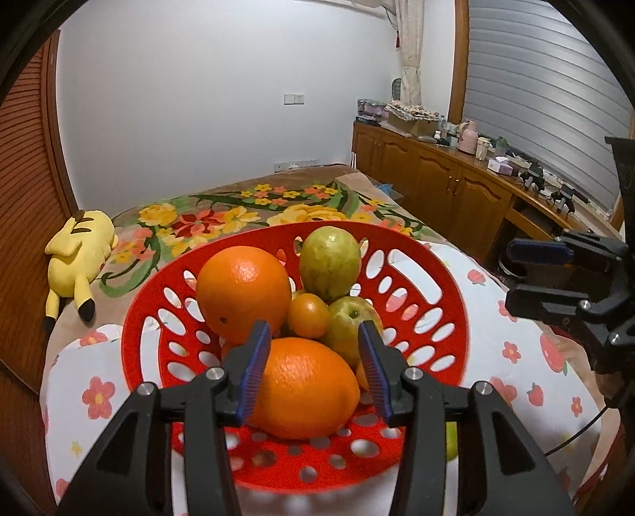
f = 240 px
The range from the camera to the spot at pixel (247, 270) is 0.173 metres.
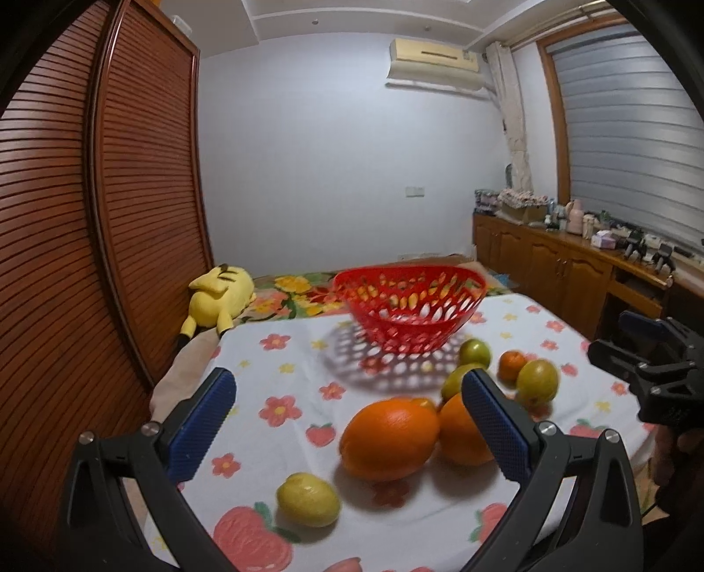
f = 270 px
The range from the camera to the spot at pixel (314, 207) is 2.142 metres.
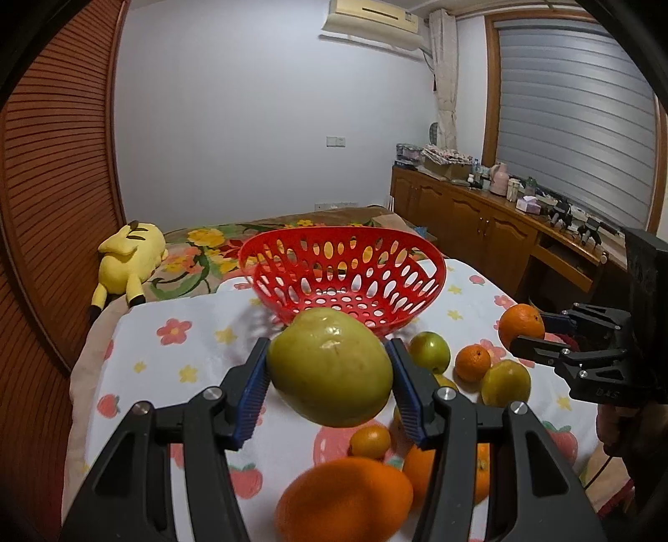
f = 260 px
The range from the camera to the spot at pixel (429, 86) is 1.886 metres.
